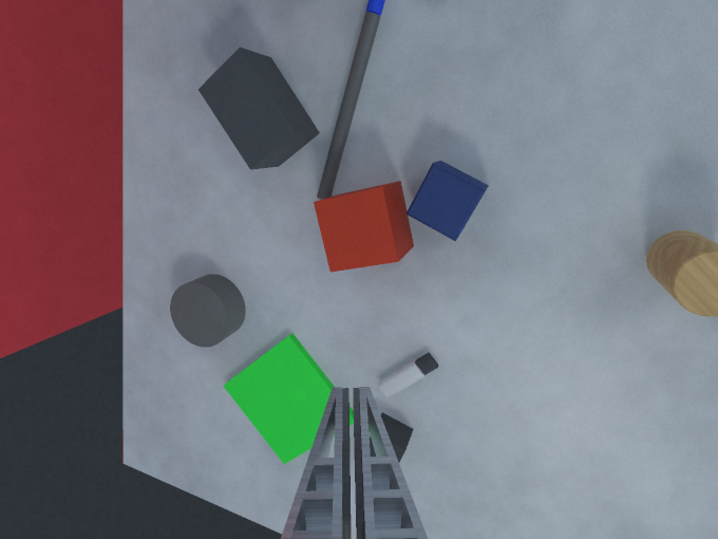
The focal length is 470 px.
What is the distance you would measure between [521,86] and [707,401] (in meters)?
0.22

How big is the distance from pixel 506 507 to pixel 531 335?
14.1cm

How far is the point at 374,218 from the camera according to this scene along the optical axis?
11.06 inches

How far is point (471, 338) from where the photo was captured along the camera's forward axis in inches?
12.95

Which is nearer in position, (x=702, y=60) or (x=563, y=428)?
(x=702, y=60)

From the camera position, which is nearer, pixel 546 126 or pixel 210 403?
pixel 546 126

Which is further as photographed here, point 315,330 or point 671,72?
point 315,330

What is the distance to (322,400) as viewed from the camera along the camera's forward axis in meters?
0.37

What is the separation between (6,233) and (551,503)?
0.69 meters

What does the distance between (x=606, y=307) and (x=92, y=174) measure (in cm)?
71.1

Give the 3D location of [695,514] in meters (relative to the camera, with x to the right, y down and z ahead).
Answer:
(0.221, 0.161, 0.311)

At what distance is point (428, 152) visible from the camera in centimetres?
30.6

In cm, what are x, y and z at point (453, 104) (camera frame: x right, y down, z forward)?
(5.9, -10.3, 29.4)

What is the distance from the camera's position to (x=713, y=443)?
0.30 meters

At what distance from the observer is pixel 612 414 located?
31.2cm

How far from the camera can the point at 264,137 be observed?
296 millimetres

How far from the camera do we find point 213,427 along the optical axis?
428mm
